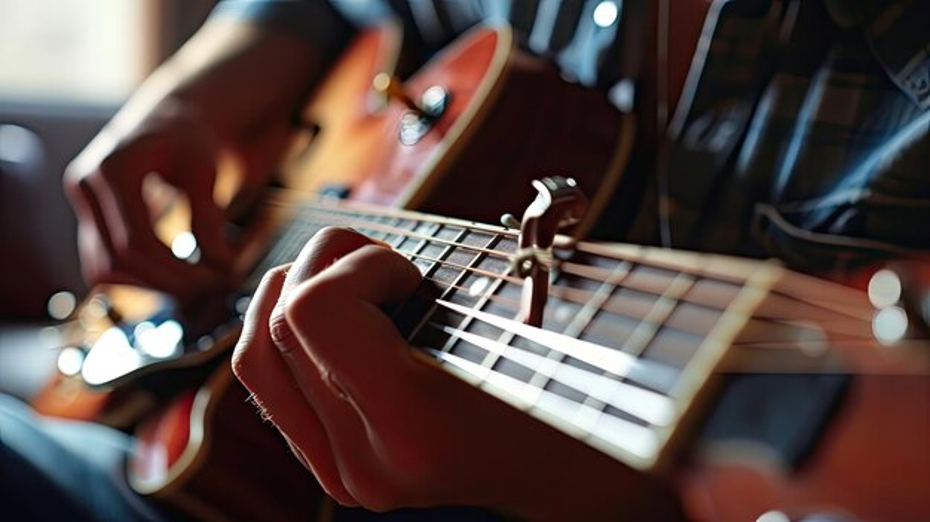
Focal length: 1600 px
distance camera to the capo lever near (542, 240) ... 63.7 cm
